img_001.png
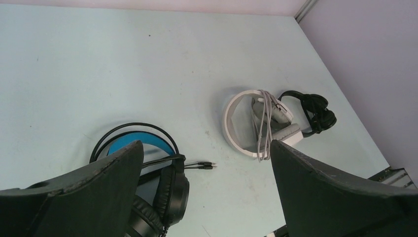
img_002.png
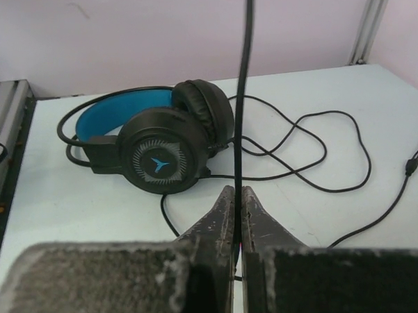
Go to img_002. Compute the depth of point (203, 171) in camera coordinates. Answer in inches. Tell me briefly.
Maybe 13.6 inches.
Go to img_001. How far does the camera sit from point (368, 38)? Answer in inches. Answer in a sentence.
It's 29.3 inches away.
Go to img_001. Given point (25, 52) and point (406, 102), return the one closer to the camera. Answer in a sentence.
Pretty sure it's point (25, 52).
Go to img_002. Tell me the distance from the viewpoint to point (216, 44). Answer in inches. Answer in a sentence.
That's 24.3 inches.
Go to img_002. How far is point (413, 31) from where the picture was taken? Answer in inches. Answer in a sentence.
That's 22.2 inches.
